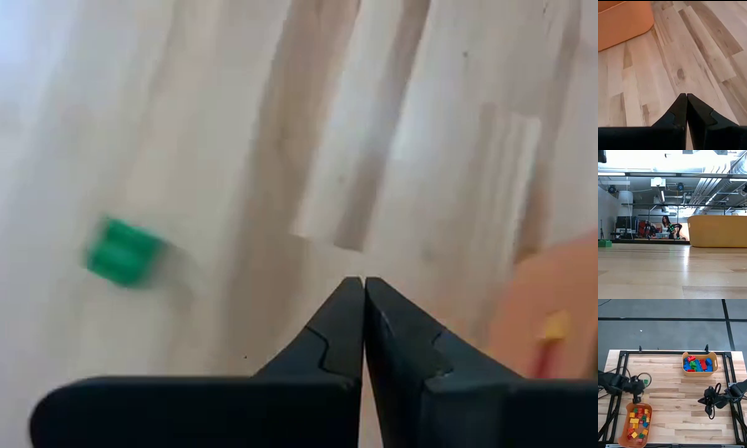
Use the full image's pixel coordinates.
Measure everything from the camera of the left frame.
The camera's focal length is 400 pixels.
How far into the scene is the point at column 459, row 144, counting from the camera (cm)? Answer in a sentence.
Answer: In this image, the depth of the point at column 459, row 144 is roughly 24.8 centimeters.
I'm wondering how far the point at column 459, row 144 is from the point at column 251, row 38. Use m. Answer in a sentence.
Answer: The direct distance between the point at column 251, row 38 and the point at column 459, row 144 works out to 0.151 meters.
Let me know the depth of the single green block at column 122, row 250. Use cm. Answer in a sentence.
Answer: From the lens, the single green block at column 122, row 250 is about 23.1 centimeters away.
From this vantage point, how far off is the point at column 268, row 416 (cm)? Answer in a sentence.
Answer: In camera coordinates, the point at column 268, row 416 has a depth of 3.5 centimeters.
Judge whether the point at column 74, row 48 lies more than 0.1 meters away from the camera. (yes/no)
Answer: yes
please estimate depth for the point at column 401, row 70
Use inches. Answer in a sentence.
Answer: The point at column 401, row 70 lies at roughly 10.1 inches from the camera.
